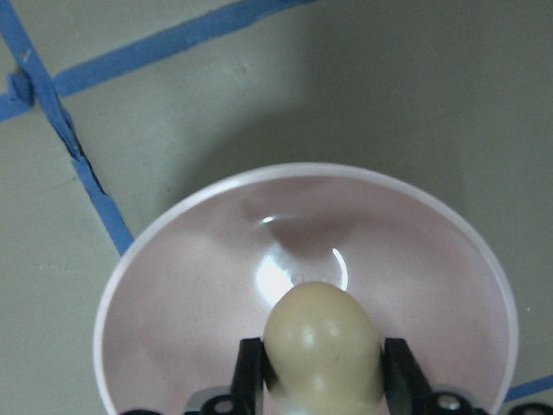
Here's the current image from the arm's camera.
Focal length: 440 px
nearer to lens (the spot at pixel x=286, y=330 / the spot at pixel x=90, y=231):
The spot at pixel x=286, y=330
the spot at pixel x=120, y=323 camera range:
6.4 inches
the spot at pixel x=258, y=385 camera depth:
5.3 inches
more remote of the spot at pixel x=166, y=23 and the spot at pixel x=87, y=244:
The spot at pixel x=87, y=244
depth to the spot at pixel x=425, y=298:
7.4 inches
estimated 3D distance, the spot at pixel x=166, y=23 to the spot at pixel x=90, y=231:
4.0 inches
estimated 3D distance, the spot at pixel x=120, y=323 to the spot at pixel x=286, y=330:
2.5 inches
